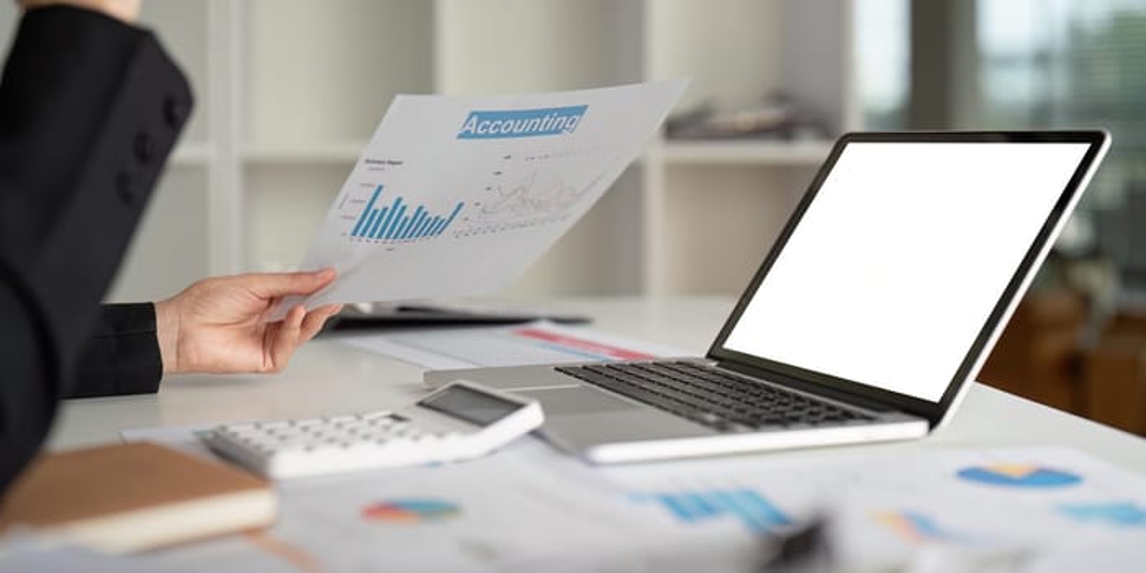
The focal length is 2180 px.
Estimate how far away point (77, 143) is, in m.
1.072
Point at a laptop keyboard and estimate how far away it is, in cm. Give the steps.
Pixel: (711, 395)
Edges: (557, 369), (868, 418)
Size in the image = √((868 - 557)² + (418 - 369)²) = 315 px
True size ≈ 19.2 cm
Distance from the camera = focal length · true size / size in the image = 2180 · 19.2 / 315 = 132.9 cm
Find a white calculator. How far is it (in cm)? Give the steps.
Pixel: (382, 433)
Edges: (215, 449), (542, 416)
Size in the image = √((542 - 215)² + (449 - 416)²) = 329 px
True size ≈ 17.9 cm
Distance from the camera = focal length · true size / size in the image = 2180 · 17.9 / 329 = 118.6 cm
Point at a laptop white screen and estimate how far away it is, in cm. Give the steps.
Pixel: (904, 261)
Edges: (770, 359), (1081, 143)
Size in the image = √((1081 - 770)² + (359 - 143)²) = 379 px
True size ≈ 23.9 cm
Distance from the camera = focal length · true size / size in the image = 2180 · 23.9 / 379 = 137.5 cm
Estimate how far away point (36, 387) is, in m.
1.036
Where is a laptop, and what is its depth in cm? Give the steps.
Pixel: (842, 308)
Edges: (572, 451), (1107, 146)
Size in the image = √((1107 - 572)² + (451 - 146)²) = 616 px
True size ≈ 38.1 cm
Distance from the camera = focal length · true size / size in the image = 2180 · 38.1 / 616 = 134.8 cm
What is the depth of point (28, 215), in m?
1.047
